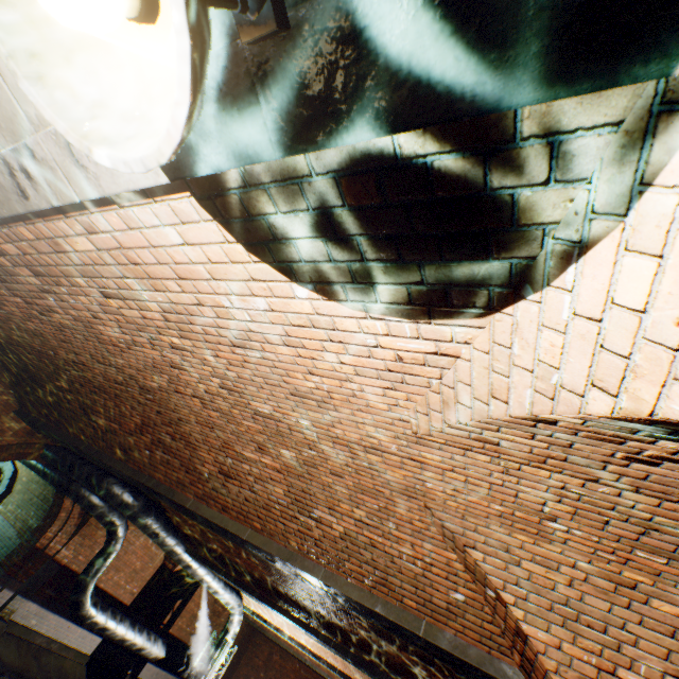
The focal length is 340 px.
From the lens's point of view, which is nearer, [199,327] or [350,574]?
[199,327]

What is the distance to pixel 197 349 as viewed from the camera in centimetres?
292

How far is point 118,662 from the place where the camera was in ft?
43.7

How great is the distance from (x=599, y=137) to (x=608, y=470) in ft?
5.20

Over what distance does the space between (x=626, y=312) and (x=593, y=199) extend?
32cm

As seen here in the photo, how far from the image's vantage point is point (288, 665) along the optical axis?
62.2ft

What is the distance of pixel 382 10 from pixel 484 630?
14.3ft

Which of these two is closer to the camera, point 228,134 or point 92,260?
point 228,134

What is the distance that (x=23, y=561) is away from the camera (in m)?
10.5

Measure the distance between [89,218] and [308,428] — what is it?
2138mm

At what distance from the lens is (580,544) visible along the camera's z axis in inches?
85.9

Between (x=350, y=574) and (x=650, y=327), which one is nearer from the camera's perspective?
(x=650, y=327)

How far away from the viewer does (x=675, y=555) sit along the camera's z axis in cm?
187

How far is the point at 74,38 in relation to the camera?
0.62 m

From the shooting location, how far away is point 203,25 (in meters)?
0.45

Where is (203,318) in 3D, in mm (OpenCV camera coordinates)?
(-980, -149, 2439)

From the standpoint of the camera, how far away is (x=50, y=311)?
13.1 feet

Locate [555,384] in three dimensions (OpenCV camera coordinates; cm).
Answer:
(79, 17, 125)

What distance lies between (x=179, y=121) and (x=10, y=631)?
1648cm

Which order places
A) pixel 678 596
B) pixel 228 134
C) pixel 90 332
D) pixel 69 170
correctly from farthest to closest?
1. pixel 90 332
2. pixel 678 596
3. pixel 69 170
4. pixel 228 134

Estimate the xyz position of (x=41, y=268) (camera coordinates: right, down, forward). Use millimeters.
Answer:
(-2640, -626, 3012)

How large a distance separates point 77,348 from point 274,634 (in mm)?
18055

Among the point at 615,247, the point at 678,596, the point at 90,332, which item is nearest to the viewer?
the point at 615,247
